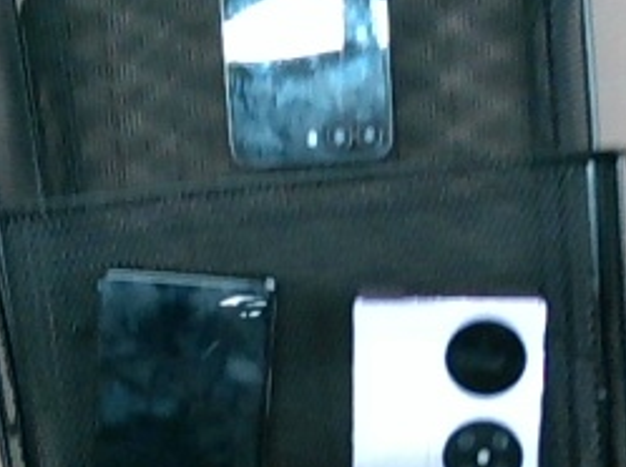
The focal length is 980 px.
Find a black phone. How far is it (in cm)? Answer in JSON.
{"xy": [184, 340], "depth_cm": 39.0}
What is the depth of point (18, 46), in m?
0.44
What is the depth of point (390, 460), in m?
0.39
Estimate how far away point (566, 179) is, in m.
0.38
